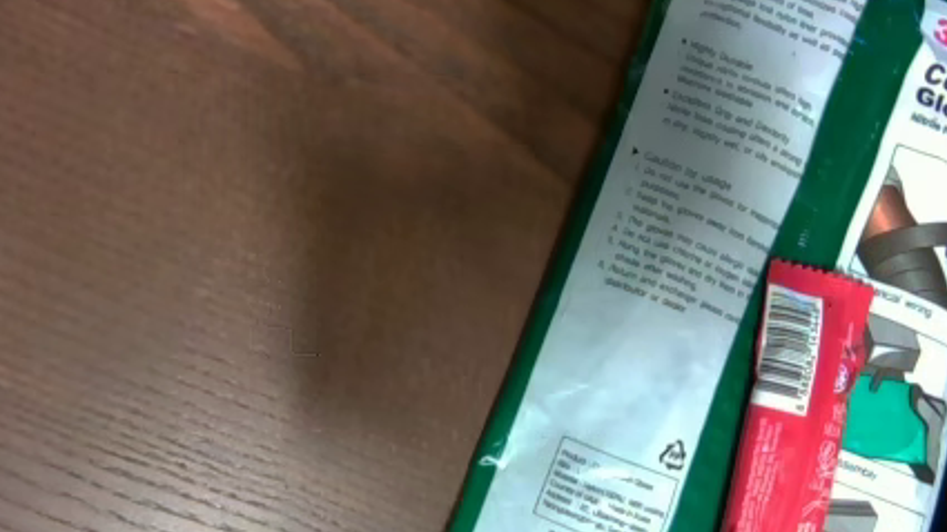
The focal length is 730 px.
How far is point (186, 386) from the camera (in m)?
0.190
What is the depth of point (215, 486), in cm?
19.2
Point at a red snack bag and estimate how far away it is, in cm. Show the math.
Pixel: (816, 301)
Endpoints: (731, 496), (825, 514)
Size in pixels = √((825 − 731)² + (514 − 496)²) = 96 px
Real size ≈ 2.7 cm
Depth = focal length × real size / size in pixels = 730 × 2.7 / 96 = 20.5 cm
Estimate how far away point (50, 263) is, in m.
0.185
